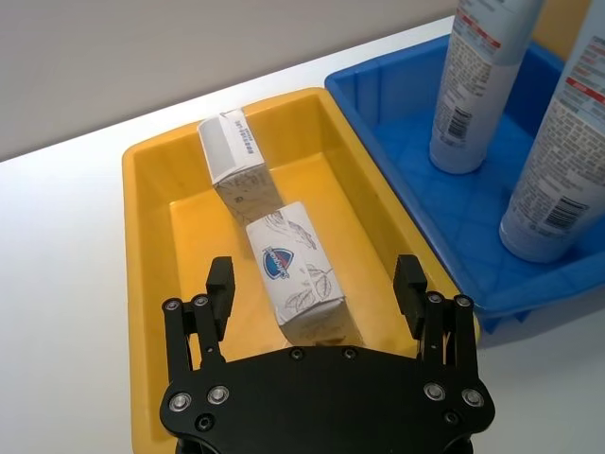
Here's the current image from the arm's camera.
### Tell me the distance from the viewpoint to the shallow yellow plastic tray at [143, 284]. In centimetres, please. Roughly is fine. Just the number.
23

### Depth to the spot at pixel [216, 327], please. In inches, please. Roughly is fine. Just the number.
6

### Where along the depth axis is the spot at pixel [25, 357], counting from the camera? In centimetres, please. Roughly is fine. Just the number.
29

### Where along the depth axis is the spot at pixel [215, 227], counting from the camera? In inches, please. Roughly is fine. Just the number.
13

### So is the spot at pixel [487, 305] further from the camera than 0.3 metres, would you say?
no

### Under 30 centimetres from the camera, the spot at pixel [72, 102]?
no

